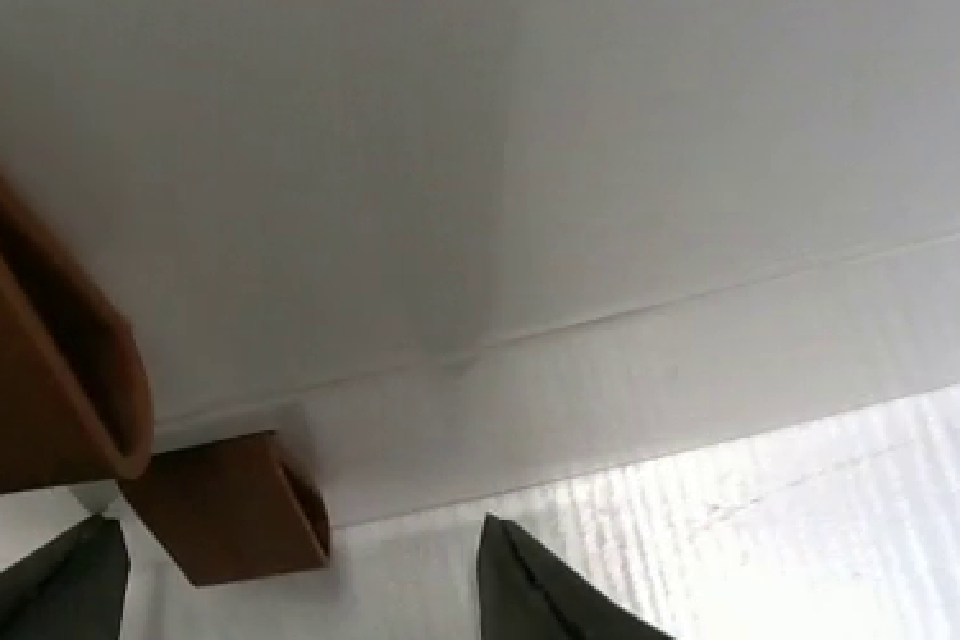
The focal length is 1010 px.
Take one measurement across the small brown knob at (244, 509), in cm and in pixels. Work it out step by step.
Real size: about 2.5 cm
Endpoints: (152, 531), (319, 492)
Size in pixels = sqrt((319 - 152)^2 + (531 - 492)^2) = 171 px
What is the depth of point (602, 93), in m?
0.071
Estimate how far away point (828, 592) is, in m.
0.159
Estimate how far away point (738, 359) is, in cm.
12.9
